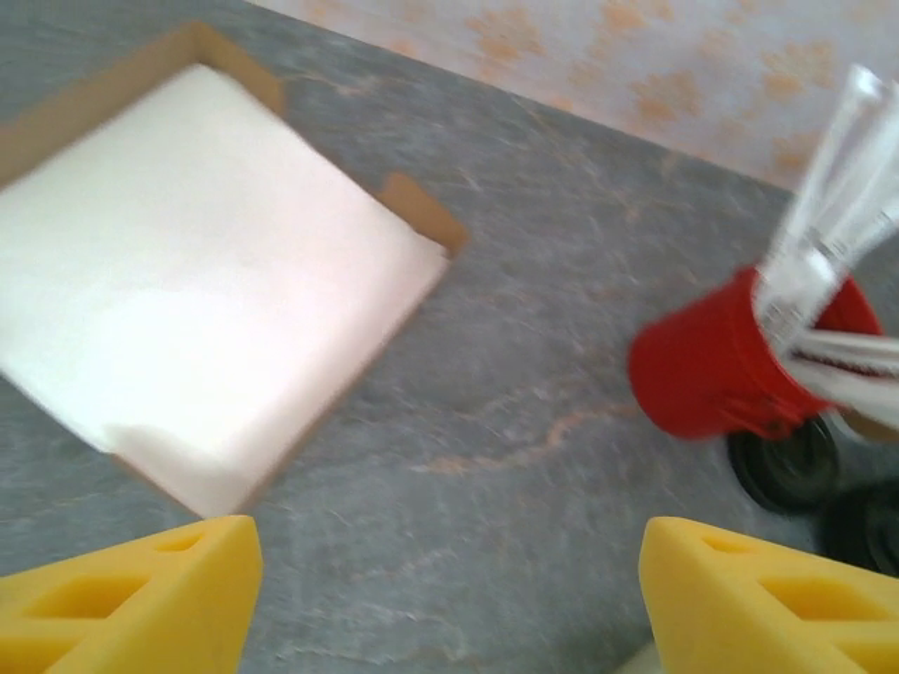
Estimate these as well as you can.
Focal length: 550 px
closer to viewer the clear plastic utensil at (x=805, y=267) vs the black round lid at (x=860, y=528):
The clear plastic utensil.
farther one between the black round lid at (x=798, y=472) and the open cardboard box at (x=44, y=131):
The black round lid.
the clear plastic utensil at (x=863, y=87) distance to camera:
0.25 metres.
